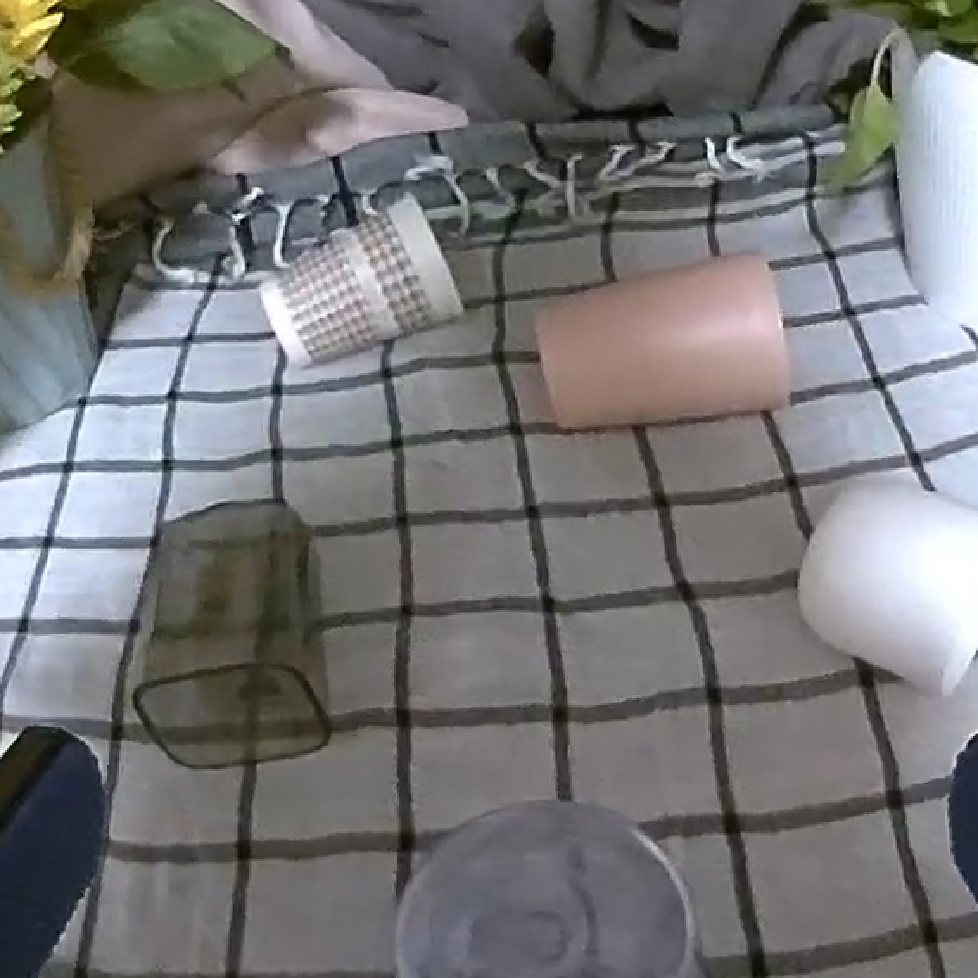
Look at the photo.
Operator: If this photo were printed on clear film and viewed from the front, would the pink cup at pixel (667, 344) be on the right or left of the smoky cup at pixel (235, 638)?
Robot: Right
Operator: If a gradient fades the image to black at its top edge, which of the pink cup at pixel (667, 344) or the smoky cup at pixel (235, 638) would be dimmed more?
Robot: The pink cup
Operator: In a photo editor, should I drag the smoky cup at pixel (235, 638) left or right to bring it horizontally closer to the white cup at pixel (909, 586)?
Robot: Right
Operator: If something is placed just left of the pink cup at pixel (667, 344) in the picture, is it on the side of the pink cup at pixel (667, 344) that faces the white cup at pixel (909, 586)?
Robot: No
